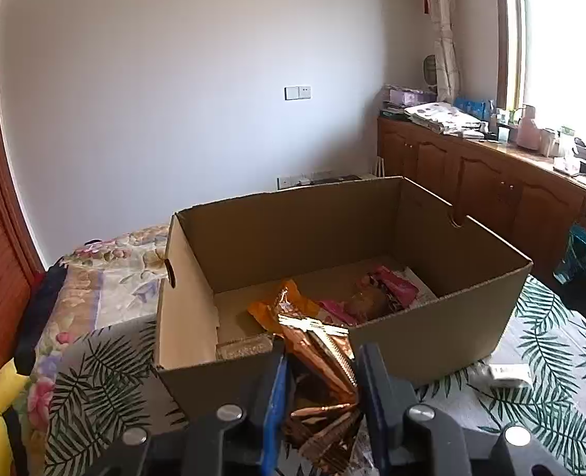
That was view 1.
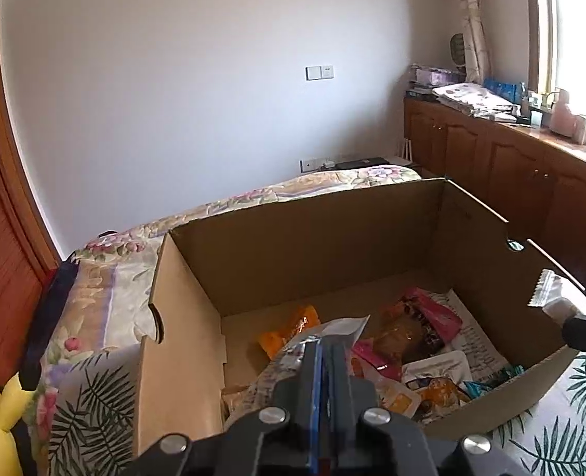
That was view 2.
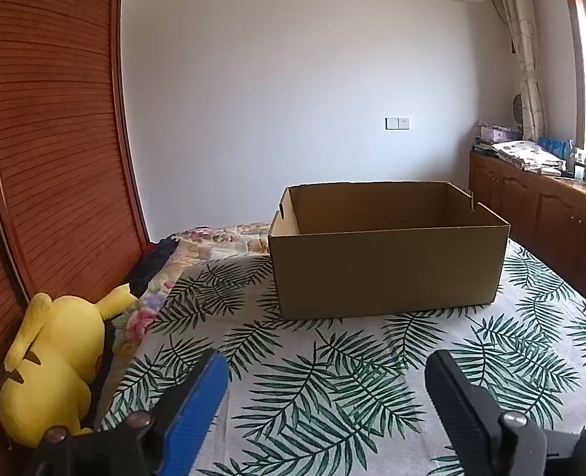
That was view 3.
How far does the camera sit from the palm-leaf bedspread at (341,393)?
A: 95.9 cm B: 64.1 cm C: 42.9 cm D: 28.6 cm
D
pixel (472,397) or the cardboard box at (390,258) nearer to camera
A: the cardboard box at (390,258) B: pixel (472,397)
B
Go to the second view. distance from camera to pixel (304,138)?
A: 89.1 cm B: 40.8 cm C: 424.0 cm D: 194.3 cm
D
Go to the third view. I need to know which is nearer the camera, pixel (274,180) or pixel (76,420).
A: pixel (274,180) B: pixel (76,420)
B
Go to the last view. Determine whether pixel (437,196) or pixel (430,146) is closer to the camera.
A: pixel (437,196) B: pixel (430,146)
A
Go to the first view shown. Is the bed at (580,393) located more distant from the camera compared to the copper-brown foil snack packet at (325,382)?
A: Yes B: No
A
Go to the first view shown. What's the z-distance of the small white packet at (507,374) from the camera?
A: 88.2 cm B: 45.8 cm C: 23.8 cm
C
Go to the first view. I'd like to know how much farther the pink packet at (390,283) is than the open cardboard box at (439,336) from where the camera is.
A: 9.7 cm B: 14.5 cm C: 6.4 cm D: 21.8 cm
B
